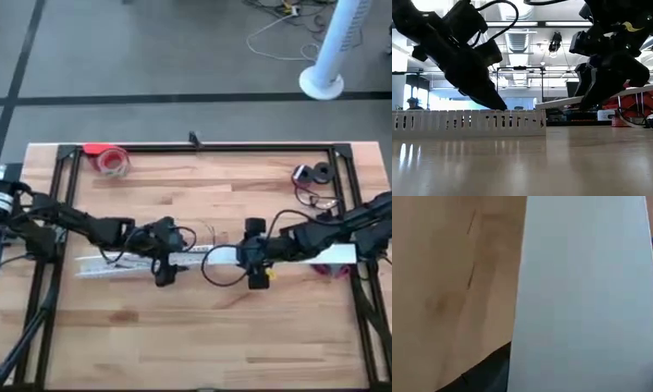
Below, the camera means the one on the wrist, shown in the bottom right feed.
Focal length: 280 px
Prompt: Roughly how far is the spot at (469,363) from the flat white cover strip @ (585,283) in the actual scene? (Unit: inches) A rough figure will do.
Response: 3

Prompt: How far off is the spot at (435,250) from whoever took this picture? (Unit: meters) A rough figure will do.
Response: 0.16

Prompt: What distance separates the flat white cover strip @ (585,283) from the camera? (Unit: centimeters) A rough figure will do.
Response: 9

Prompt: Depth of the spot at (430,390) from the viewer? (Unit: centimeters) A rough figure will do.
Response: 14

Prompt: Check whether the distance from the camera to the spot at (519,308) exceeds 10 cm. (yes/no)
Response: No.

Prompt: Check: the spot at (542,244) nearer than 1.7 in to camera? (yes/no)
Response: No.

